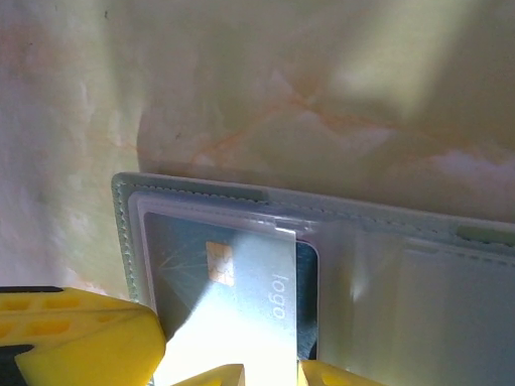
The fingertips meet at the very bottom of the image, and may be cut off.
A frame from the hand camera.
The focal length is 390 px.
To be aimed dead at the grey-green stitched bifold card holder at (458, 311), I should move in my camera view up.
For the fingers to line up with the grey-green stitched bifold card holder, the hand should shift 3.5 cm to the right.
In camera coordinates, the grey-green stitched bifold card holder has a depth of 7.3 cm.
